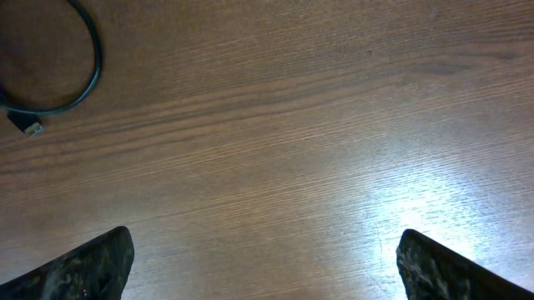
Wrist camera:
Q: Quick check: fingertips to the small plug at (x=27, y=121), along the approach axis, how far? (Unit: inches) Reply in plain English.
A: In the gripper's forward direction, the gap from the tips to the small plug at (x=27, y=121) measures 6.3 in.
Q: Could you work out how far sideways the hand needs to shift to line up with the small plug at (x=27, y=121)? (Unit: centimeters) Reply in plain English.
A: The lateral move that lines the hand up with the small plug at (x=27, y=121) is 21.8 cm left.
